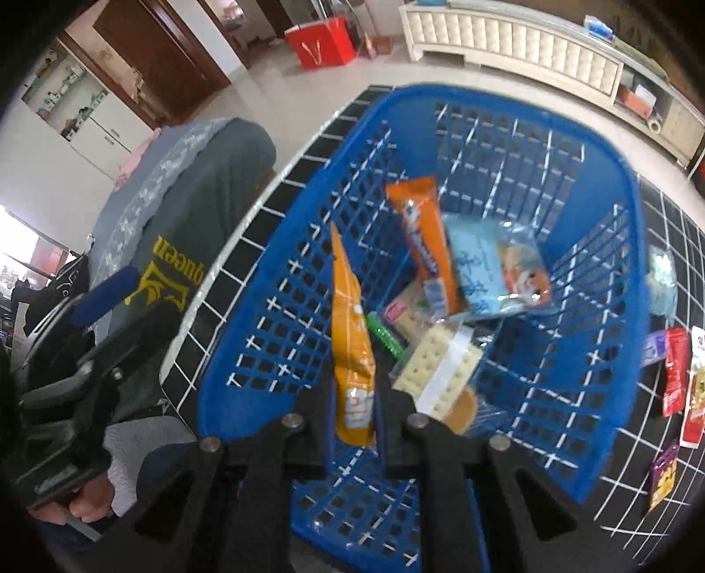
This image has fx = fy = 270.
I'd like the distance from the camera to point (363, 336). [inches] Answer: 4.2 inches
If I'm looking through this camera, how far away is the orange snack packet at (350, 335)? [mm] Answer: 105 millimetres
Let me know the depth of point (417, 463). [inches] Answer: 2.6 inches
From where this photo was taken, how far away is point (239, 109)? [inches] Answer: 56.6 inches
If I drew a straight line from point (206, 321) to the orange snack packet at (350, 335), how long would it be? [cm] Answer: 25.7 centimetres
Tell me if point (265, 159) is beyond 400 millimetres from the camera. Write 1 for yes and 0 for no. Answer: 1
